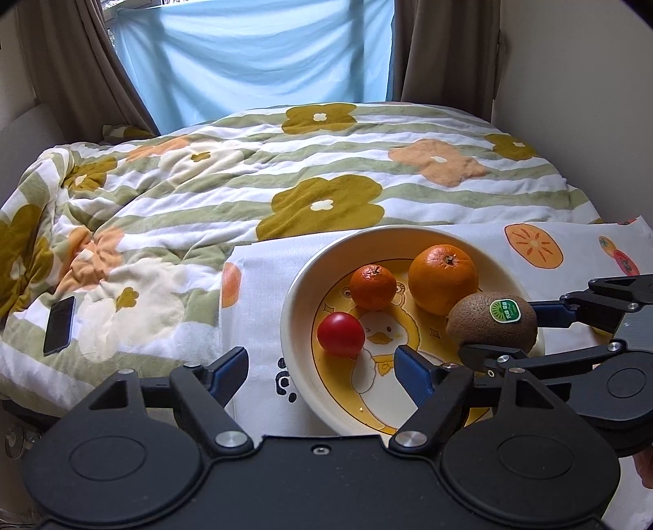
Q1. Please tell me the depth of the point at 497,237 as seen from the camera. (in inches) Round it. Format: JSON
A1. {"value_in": 12}

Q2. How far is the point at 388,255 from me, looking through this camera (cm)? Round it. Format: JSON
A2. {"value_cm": 27}

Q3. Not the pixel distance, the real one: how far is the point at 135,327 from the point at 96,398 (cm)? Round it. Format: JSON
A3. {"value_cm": 46}

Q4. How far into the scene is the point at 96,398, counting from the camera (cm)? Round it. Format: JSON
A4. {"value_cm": 7}

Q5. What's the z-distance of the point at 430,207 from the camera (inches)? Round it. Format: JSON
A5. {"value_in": 25}

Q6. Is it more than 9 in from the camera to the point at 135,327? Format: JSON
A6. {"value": true}

